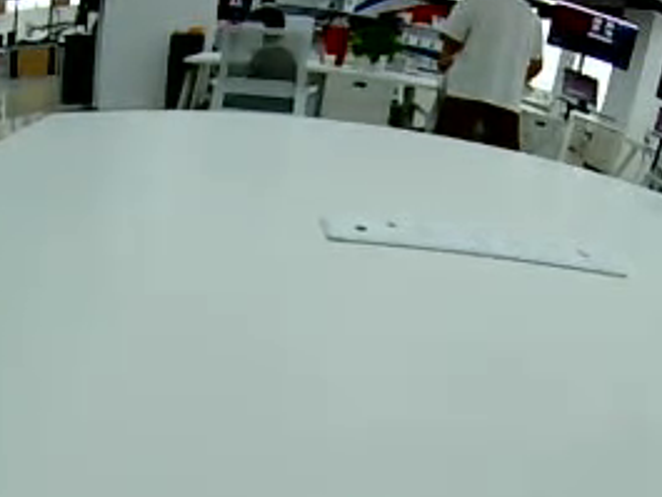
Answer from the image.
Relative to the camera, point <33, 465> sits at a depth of 6.7 in.
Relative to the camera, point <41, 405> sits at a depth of 7.8 in.
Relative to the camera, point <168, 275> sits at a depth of 12.3 in.
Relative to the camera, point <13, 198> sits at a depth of 16.5 in.
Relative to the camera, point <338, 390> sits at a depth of 9.1 in.
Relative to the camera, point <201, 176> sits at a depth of 19.3 in.
